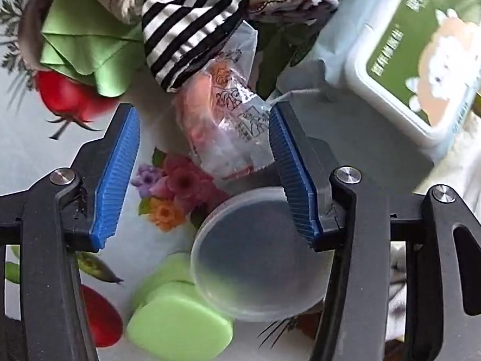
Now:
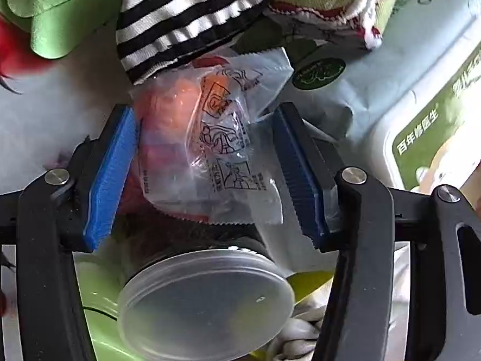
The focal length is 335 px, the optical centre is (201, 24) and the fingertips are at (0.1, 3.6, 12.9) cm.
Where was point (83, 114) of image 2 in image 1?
[148, 130]
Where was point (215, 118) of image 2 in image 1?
[223, 88]
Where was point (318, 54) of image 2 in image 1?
[312, 31]
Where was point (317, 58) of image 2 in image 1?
[312, 35]
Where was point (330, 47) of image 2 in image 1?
[317, 22]
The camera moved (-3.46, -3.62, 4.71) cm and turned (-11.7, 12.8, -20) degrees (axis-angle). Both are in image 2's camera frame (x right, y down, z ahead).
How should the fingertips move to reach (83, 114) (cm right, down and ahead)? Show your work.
Match in image 1: (148, 130)
Lens distortion: noticeable, but triangulation still works here
With the camera's turn undone = (148, 130) rotated by (11.7, -12.8, 20) degrees = (49, 26)
Disparity in y = 26 − 114 = -88 px
Pixels from centre = 26 − 24 = 2 px
Depth = (focal length × move down − pixels from centre × move ahead) ÷ disparity = (335 × (-3.62) − 2 × 4.71) ÷ (-88) = (-1212.7 − 9.42) ÷ (-88) = -1222.12 ÷ (-88) = 13.9 cm
Right of the camera ≈ -5.3 cm
Down from the camera ≈ 4.0 cm
Offset = (right, down, depth) − fingertips = (-5.3, 4.0, 13.9) − (0.1, 3.6, 12.9) = (-5.4, 0.4, 1.0) cm
Between the fingers? no
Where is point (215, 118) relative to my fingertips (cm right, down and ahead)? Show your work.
Match in image 1: (223, 88)
Lens distortion: small
With the camera's turn undone = (223, 88) rotated by (11.7, -12.8, 20) degrees = (138, 11)
Disparity in y = 11 − 118 = -107 px
Pixels from centre = 11 − 24 = -13 px
Depth = (focal length × move down − pixels from centre × move ahead) ÷ disparity = (335 × (-3.62) − (-13) × 4.71) ÷ (-107) = (-1212.7 − (-61.23)) ÷ (-107) = -1151.47 ÷ (-107) = 10.8 cm
Right of the camera = (x − centre x) × depth ÷ focal length = (215 − 201) × 10.8 ÷ 335 = 0.5 cm
Down from the camera = (y − centre y) × depth ÷ focal length = (118 − 24) × 10.8 ÷ 335 = 3.0 cm
Offset = (right, down, depth) − fingertips = (0.5, 3.0, 10.8) − (0.1, 3.6, 12.9) = (0.4, -0.6, -2.1) cm
Between the fingers? maybe
